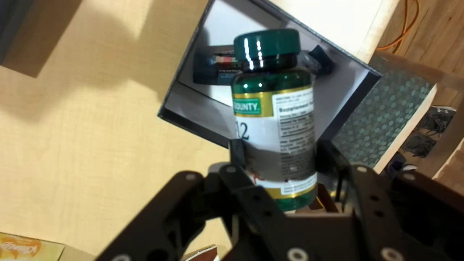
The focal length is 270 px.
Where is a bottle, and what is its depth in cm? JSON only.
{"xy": [271, 87], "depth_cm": 14.3}
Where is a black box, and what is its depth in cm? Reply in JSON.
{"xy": [195, 109], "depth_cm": 34.4}
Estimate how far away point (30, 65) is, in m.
0.31
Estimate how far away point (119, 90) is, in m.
0.33
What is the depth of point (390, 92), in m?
0.77
